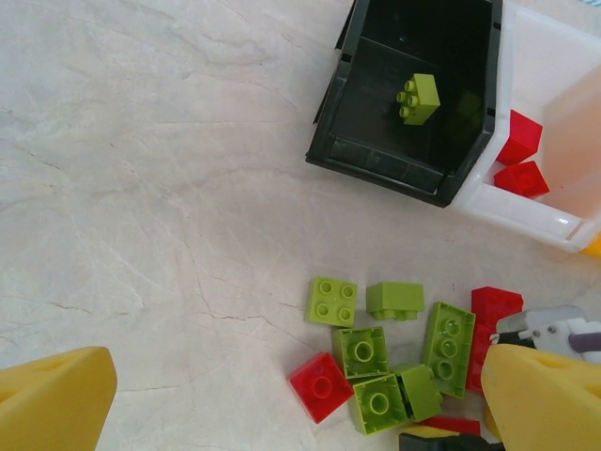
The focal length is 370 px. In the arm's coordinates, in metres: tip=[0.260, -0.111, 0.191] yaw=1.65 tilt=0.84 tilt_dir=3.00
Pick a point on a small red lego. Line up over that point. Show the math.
Small red lego: at (452, 423)
Where the gripper would land: (237, 365)
Error right in the image ~ 0.144 m
Error up in the image ~ -0.039 m
Image right, in the arm's axes = (cos(yaw), sin(yaw)) = (cos(1.65), sin(1.65)) = (-0.079, 0.997)
Image up, in the arm's axes = (-sin(yaw), cos(yaw)) = (-0.997, -0.079)
Move = error right * image right + error up * image up = 0.144 * (-0.079, 0.997) + (-0.039) * (-0.997, -0.079) = (0.028, 0.147) m
Goal = tip + move = (0.260, -0.111) + (0.028, 0.147) = (0.288, 0.036) m
Distance to move = sqrt(0.028**2 + 0.147**2) = 0.150 m
Lined up to begin with (within 0.02 m)? 0.150 >= 0.02, so no
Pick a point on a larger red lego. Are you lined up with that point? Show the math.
Larger red lego: at (493, 304)
Where the gripper would land: (237, 365)
Error right in the image ~ 0.194 m
Error up in the image ~ 0.042 m
Image right, in the arm's axes = (cos(yaw), sin(yaw)) = (cos(1.65), sin(1.65)) = (-0.079, 0.997)
Image up, in the arm's axes = (-sin(yaw), cos(yaw)) = (-0.997, -0.079)
Move = error right * image right + error up * image up = 0.194 * (-0.079, 0.997) + 0.042 * (-0.997, -0.079) = (-0.057, 0.190) m
Goal = tip + move = (0.260, -0.111) + (-0.057, 0.190) = (0.203, 0.079) m
Distance to move = sqrt((-0.057)**2 + 0.190**2) = 0.198 m
Lined up (within 0.02 m)? 0.198 >= 0.02, so no
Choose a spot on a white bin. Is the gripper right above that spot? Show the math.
White bin: at (549, 61)
Where the gripper would land: (237, 365)
Error right in the image ~ 0.270 m
Error up in the image ~ 0.260 m
Image right, in the arm's axes = (cos(yaw), sin(yaw)) = (cos(1.65), sin(1.65)) = (-0.079, 0.997)
Image up, in the arm's axes = (-sin(yaw), cos(yaw)) = (-0.997, -0.079)
Move = error right * image right + error up * image up = 0.270 * (-0.079, 0.997) + 0.260 * (-0.997, -0.079) = (-0.281, 0.249) m
Goal = tip + move = (0.260, -0.111) + (-0.281, 0.249) = (-0.021, 0.138) m
Distance to move = sqrt((-0.281)**2 + 0.249**2) = 0.375 m
Lined up (within 0.02 m)? 0.375 >= 0.02, so no
